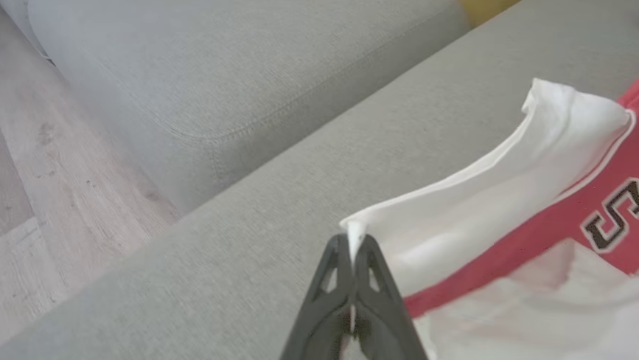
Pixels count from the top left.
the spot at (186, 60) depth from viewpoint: 54 cm
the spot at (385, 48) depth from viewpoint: 54 cm
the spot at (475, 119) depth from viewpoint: 31 cm
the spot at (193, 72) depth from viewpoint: 52 cm
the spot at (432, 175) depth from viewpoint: 27 cm
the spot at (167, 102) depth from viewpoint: 50 cm
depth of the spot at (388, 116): 35 cm
